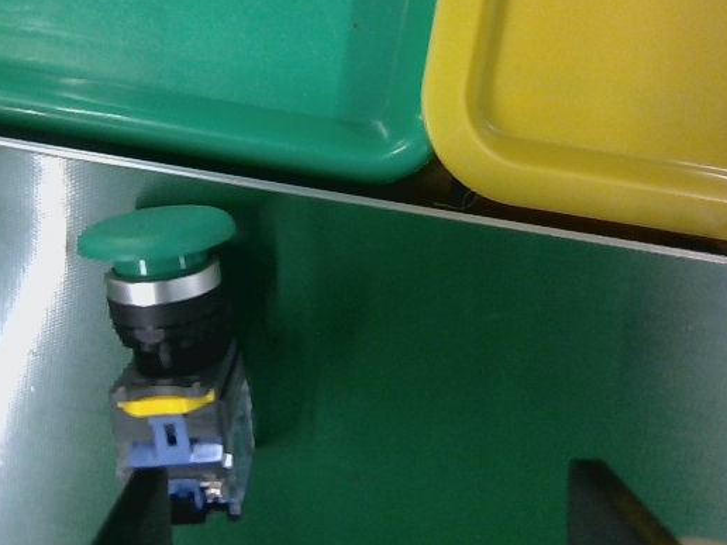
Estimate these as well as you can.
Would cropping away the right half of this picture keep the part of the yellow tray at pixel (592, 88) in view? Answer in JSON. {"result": "no"}
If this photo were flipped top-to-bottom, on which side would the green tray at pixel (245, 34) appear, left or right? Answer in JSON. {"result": "left"}
